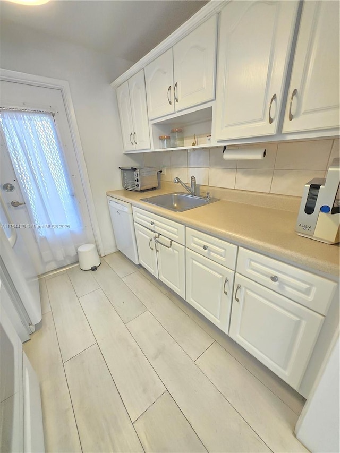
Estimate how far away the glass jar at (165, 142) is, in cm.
178.5
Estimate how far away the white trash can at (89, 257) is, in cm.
214.5
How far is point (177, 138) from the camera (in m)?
1.815
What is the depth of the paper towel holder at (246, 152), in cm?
121.8
